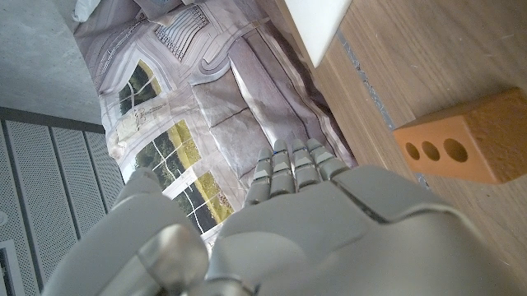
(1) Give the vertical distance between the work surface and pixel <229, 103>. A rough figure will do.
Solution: 285 mm
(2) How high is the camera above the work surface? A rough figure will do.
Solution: 166 mm
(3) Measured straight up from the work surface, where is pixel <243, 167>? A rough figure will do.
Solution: 324 mm
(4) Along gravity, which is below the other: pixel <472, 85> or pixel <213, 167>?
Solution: Pixel <472, 85>
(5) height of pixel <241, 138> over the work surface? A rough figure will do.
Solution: 287 mm
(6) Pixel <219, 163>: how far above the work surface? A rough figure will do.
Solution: 385 mm
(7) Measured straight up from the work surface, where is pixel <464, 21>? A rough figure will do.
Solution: 0 mm
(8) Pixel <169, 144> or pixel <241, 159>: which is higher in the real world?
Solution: Pixel <169, 144>
